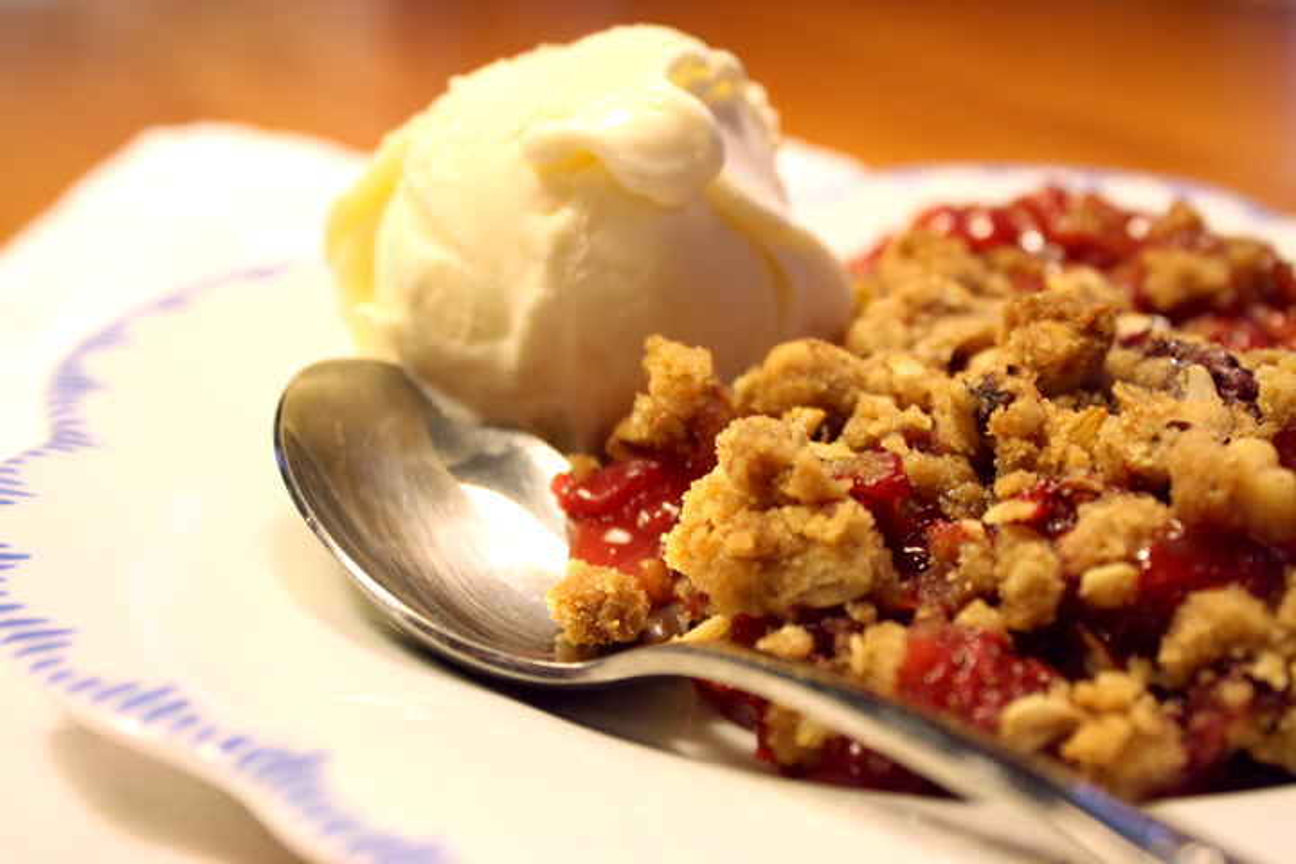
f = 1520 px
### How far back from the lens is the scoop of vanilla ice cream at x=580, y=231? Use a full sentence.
The estimated depth of the scoop of vanilla ice cream at x=580, y=231 from the camera is 7.6 in.

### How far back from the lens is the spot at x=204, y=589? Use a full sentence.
The estimated depth of the spot at x=204, y=589 from the camera is 6.6 in.

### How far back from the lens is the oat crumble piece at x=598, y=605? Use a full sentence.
The estimated depth of the oat crumble piece at x=598, y=605 from the camera is 6.5 in.

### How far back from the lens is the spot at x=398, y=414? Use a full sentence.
The estimated depth of the spot at x=398, y=414 from the camera is 7.8 in.

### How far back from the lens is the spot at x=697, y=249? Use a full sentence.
The estimated depth of the spot at x=697, y=249 from the camera is 7.8 in.

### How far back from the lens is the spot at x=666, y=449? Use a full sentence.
The estimated depth of the spot at x=666, y=449 from the camera is 7.4 in.

